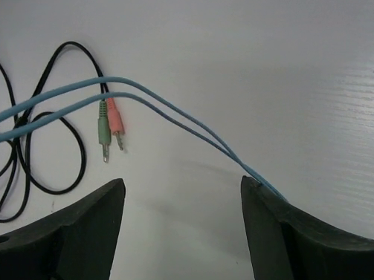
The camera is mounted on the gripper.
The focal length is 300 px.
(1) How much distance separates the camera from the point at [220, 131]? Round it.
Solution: 0.18 m
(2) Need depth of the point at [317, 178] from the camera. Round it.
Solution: 0.15 m
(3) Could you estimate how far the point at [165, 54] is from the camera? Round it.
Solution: 0.21 m
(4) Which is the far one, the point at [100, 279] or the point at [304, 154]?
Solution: the point at [304, 154]
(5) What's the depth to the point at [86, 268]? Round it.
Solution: 0.10 m
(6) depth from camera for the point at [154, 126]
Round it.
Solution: 0.21 m
